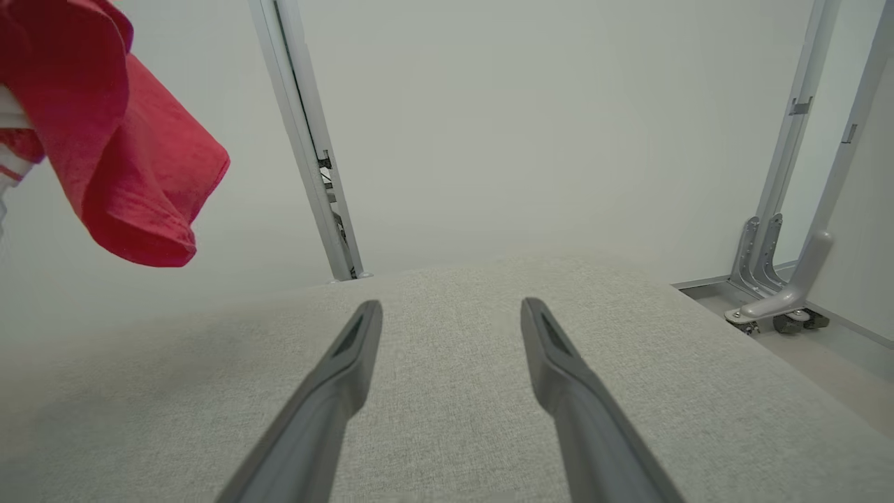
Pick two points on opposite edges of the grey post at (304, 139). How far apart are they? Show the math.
Physical size ≈ 7.0 cm
Edges: (291, 143), (328, 133)
Apparent size = sqrt((328 - 291)^2 + (143 - 133)^2) = 38 px
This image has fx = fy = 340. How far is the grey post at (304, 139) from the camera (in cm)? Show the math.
Distance from the camera = focal length * physical size / apparent size = 340 * 7.0 / 38 = 62.6 cm
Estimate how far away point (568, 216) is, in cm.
76.0
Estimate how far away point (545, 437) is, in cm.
21.8
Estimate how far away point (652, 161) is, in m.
0.722
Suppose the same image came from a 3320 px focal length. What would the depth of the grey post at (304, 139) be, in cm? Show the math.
Distance from the camera = focal length * physical size / apparent size = 3320 * 7.0 / 38 = 611.6 cm
